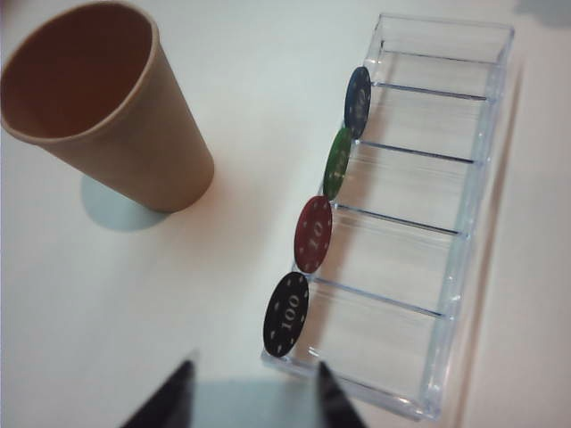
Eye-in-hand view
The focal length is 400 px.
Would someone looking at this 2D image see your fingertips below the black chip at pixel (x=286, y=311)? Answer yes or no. Yes.
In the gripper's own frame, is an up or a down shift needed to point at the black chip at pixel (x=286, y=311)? Down.
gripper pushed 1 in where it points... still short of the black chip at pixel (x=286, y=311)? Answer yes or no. Yes.
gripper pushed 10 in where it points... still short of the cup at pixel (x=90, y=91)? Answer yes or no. No.
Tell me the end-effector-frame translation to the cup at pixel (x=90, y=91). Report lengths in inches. 3.8 in left, then 1.3 in up, then 5.9 in forward.
